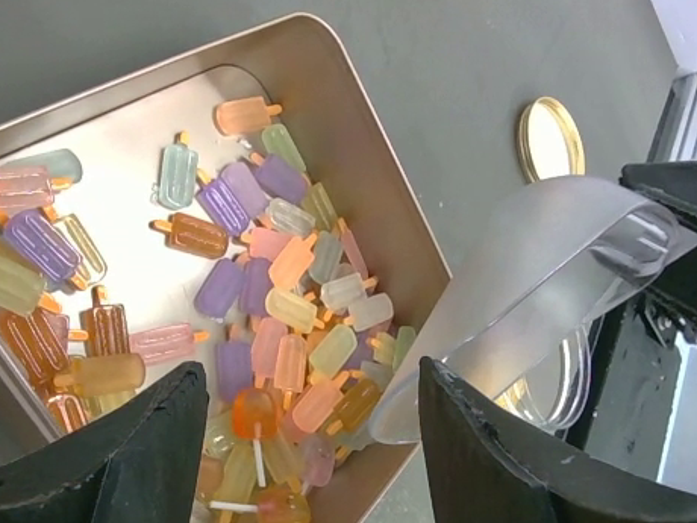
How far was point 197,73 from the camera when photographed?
26.7 centimetres

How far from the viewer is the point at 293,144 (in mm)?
298

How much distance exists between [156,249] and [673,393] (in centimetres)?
54.2

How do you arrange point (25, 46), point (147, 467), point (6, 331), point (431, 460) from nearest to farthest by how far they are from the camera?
point (147, 467)
point (431, 460)
point (6, 331)
point (25, 46)

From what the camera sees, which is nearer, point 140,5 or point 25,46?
point 25,46

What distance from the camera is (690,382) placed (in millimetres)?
628

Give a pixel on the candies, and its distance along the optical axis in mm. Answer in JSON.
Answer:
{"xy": [270, 344], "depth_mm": 270}

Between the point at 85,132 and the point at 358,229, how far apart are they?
0.452 ft

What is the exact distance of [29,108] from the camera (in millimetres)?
219

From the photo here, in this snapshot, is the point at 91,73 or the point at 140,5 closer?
the point at 91,73

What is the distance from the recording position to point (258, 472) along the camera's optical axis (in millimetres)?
244

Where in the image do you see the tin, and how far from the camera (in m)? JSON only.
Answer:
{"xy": [125, 162], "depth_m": 0.239}

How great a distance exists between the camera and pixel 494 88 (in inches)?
17.94

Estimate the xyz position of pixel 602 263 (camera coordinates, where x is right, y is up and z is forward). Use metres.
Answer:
(0.086, -0.001, 0.207)

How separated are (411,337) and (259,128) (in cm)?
13.3

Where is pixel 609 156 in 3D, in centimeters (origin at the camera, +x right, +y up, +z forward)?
(24.7, 9.8, 58.5)

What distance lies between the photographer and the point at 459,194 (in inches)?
15.93

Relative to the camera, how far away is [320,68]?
0.265 metres

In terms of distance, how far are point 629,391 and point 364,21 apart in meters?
0.386
